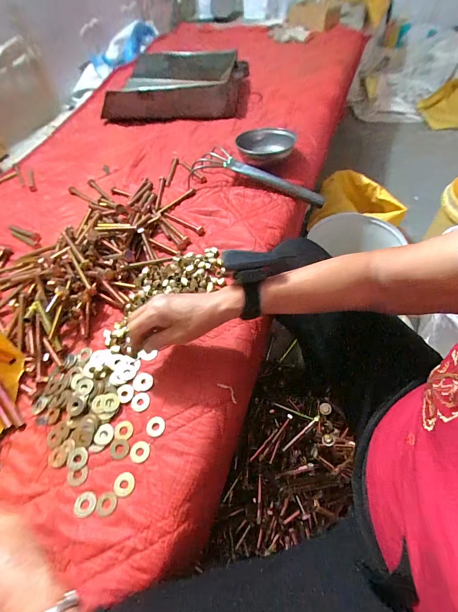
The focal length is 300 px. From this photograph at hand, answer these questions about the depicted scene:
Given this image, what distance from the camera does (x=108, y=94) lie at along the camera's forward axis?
834mm

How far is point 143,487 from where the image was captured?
347mm

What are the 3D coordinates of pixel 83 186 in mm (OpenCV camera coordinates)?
(-342, -276, 720)

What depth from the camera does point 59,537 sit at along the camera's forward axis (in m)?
0.322

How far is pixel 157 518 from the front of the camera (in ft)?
1.071

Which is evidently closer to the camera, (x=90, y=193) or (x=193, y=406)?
(x=193, y=406)

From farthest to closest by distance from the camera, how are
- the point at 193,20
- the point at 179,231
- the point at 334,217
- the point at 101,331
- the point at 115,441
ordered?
the point at 193,20, the point at 334,217, the point at 179,231, the point at 101,331, the point at 115,441

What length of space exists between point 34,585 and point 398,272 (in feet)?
1.392

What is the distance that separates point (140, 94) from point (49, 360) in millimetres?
822

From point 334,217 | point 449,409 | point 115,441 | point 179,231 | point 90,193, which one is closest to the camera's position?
point 449,409

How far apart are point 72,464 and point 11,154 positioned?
94.5cm

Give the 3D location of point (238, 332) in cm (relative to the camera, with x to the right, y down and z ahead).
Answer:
(1.5, 4.4, 46.4)

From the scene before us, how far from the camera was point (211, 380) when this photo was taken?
0.422 metres

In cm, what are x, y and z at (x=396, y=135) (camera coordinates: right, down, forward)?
(103.5, -104.8, 186.2)

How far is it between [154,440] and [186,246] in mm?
353

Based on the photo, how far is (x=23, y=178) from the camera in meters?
0.788

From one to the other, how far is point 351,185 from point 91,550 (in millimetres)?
1231

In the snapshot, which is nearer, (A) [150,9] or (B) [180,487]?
(B) [180,487]

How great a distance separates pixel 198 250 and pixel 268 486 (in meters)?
0.464

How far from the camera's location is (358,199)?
3.770ft

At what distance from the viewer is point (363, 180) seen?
1.142m

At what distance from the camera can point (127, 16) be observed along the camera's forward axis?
1.130 meters

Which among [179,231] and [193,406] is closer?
[193,406]
